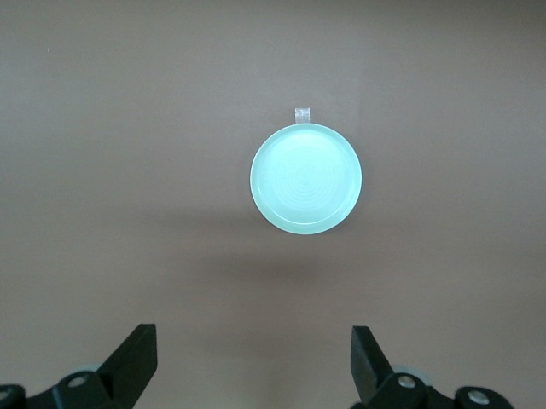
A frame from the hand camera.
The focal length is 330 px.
**The point at (151, 60) — depth? Tell me briefly.**
Close to 53.2 cm.

**Quick one: depth of the point at (171, 133)? Tell me briefly.**
Roughly 55.1 cm.

**Please report the distance between the lens and the point at (132, 239). Answer in a sentence.**
The camera is 58.1 cm from the point at (132, 239).

**What distance separates the point at (443, 258) from the camera? Tell me briefly.**
About 58.4 cm.

**Camera distance of the point at (348, 286)? Tell me briefly.**
About 59.4 cm from the camera.

